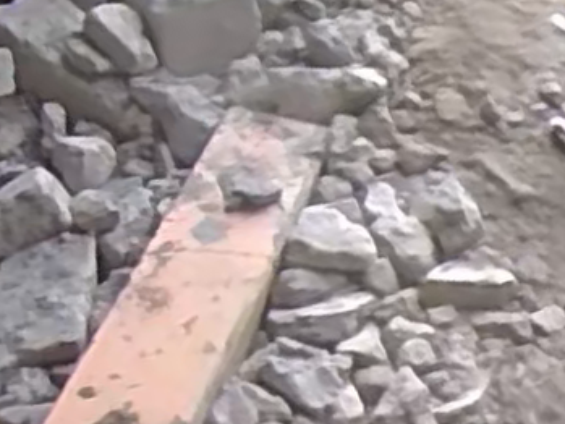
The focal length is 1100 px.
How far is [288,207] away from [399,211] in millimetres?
103

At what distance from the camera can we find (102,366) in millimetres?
883

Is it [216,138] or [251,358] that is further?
[216,138]

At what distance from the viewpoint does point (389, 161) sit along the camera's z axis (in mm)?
1083

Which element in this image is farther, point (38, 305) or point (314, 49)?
point (314, 49)

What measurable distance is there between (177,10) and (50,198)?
273 mm

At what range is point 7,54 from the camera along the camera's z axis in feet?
3.560

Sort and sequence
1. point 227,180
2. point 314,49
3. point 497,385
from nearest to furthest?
point 497,385 → point 227,180 → point 314,49

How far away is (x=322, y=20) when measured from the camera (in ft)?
3.899

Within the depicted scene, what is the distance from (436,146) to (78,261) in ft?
1.224

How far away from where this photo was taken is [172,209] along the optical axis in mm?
1020

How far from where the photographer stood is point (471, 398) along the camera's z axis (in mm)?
892

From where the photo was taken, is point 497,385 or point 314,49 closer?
point 497,385

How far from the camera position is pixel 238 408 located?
87.4 cm

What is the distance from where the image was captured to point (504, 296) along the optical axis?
97.6 centimetres

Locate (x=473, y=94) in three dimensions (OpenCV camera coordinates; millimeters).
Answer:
(197, -121, 1149)

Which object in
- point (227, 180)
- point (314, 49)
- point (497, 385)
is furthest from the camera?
point (314, 49)

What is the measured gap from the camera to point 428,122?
1121mm

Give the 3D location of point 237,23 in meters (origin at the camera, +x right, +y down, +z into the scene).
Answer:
(-0.048, -0.198, 1.160)

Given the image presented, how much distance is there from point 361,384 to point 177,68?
427 millimetres

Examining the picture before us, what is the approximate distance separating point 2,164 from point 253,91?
0.266 meters

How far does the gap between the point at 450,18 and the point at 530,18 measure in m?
0.092

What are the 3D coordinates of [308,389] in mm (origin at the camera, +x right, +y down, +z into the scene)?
(21, 144, 893)
